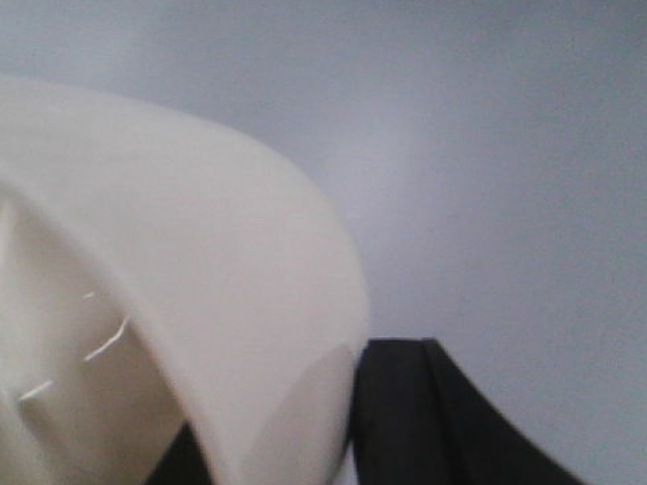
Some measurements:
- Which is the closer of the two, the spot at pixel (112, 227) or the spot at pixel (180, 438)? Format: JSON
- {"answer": "spot at pixel (180, 438)"}
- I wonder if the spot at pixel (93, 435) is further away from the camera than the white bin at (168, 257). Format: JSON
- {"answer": true}
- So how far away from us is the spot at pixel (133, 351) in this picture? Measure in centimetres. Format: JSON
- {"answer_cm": 15.7}
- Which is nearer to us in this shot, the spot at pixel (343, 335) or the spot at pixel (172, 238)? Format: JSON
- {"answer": "spot at pixel (343, 335)"}
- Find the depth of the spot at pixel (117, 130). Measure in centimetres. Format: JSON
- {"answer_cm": 22.2}
